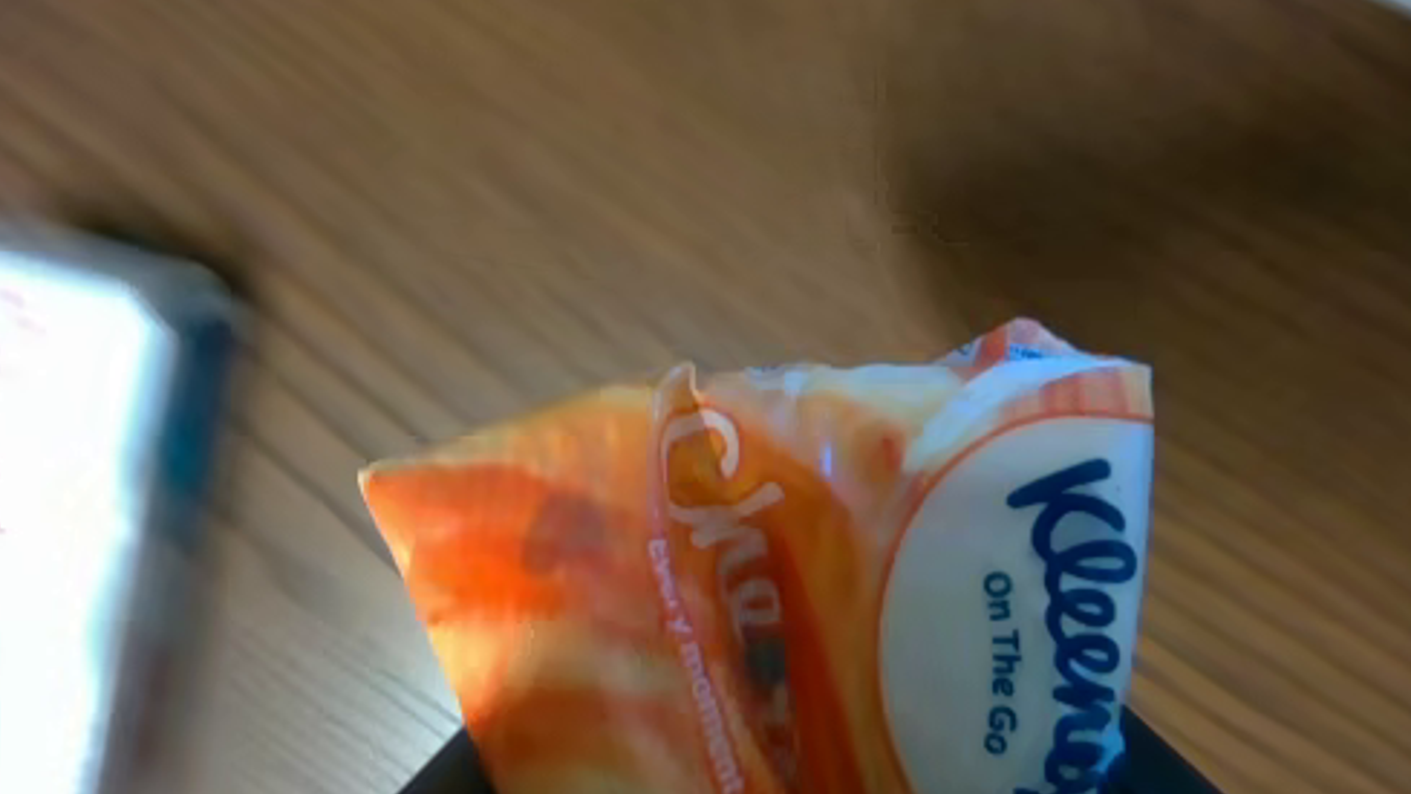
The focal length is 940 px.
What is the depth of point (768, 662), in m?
0.070
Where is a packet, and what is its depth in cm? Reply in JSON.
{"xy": [774, 576], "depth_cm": 6.9}
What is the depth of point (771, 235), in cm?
17.5
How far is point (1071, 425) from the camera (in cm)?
6.4
